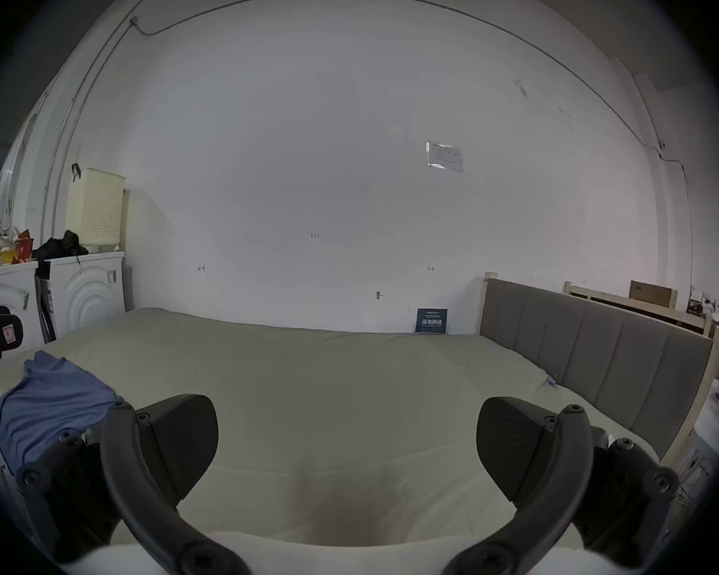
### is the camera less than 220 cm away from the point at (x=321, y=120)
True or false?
True

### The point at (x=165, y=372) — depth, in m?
The camera is 0.508 m from the point at (x=165, y=372).

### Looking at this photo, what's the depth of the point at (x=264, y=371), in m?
It's roughly 0.655 m from the lens.

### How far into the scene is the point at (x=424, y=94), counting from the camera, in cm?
It's roughly 103.5 cm from the lens.

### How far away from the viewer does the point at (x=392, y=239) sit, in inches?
45.5 in.

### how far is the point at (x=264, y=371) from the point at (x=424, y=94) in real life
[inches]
About 63.4 in apart.

